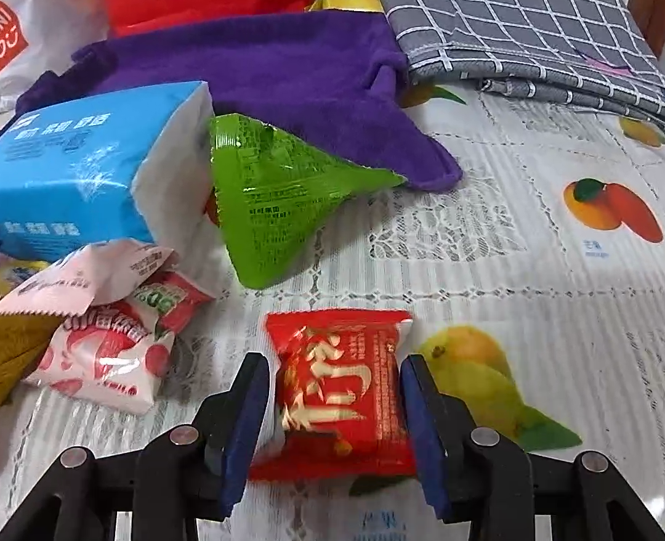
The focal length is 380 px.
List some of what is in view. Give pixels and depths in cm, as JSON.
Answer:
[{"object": "fruit-print tablecloth", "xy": [603, 341], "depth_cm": 13.7}, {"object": "red snack packet", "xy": [340, 395], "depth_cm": 9.8}, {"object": "green packet", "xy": [278, 199], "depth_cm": 14.2}, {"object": "blue tissue pack", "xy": [80, 169], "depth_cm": 13.0}]

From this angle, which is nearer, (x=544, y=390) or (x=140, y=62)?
(x=544, y=390)

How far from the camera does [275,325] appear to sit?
117mm

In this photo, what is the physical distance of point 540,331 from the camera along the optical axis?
14.3 centimetres

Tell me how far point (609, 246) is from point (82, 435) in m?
0.27

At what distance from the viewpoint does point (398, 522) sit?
10.0cm

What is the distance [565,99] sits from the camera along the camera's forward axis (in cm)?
26.2

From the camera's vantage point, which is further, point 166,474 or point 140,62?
point 140,62

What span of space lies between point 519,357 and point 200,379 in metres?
0.13

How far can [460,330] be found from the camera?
145 millimetres

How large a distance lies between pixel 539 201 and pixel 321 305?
137mm

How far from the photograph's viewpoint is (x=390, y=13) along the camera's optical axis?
281mm

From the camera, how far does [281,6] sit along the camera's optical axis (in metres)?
0.32

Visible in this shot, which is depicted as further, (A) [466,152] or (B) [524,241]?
(A) [466,152]

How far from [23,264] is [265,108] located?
169 millimetres

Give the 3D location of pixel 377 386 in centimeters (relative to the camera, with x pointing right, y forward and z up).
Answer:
(1.2, 9.9, -3.1)

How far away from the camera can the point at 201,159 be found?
0.601 ft

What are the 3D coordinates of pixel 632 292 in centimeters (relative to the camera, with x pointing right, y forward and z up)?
(15.4, 15.1, -1.2)
